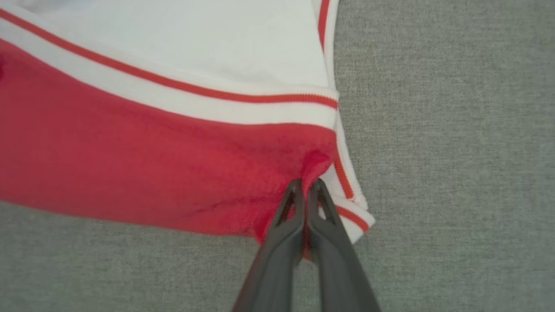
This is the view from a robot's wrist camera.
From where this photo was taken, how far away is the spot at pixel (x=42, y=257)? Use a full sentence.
The spot at pixel (x=42, y=257) has a depth from the camera of 12.8 cm.
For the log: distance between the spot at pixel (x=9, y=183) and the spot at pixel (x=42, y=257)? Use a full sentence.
The spot at pixel (x=9, y=183) and the spot at pixel (x=42, y=257) are 3.9 cm apart.
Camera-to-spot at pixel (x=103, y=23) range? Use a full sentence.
In camera coordinates, the spot at pixel (x=103, y=23) has a depth of 13.1 cm.
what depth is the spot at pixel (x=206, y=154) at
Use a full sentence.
Relative to the camera, the spot at pixel (x=206, y=154) sits at a depth of 11.9 cm.
